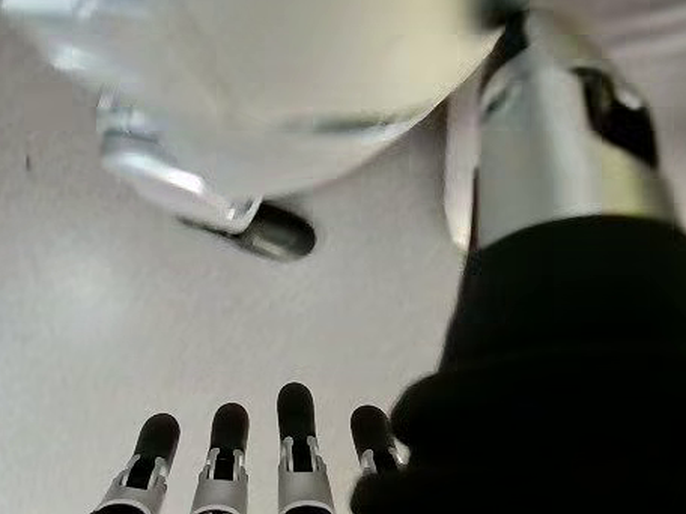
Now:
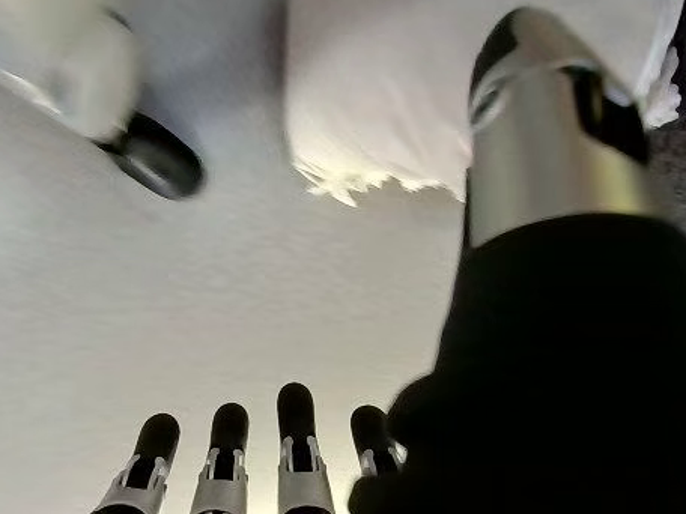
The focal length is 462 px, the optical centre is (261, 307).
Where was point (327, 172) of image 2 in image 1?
hidden
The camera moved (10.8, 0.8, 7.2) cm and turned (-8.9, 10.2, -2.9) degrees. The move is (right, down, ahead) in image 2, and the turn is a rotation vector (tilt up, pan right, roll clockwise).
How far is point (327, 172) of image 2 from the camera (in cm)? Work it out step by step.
In image 1: hidden, so can't triangulate
Depth by eye: about 49.6 cm
